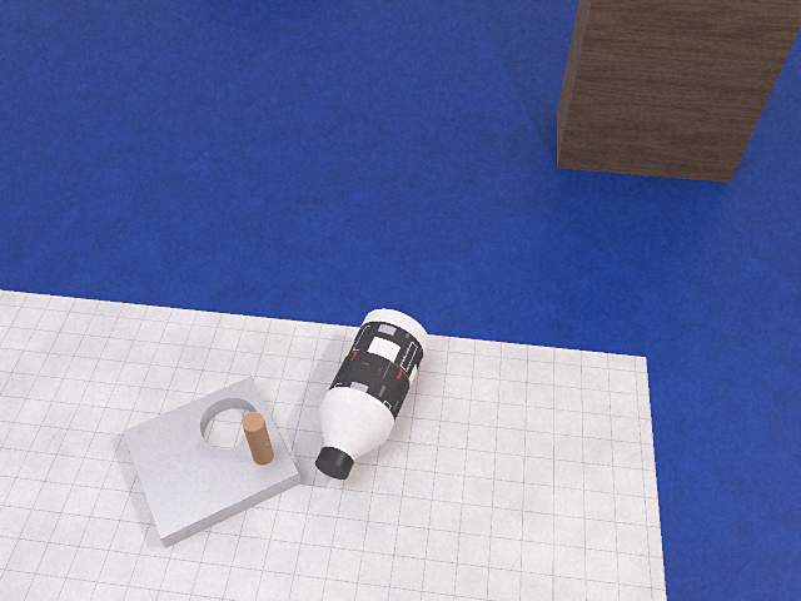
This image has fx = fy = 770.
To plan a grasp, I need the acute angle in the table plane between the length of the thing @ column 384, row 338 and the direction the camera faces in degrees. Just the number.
21
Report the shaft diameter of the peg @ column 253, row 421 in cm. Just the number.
2
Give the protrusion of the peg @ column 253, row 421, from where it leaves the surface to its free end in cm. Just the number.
6
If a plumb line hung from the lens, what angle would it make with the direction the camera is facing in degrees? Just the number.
39
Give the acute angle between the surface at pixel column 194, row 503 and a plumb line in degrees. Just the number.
90
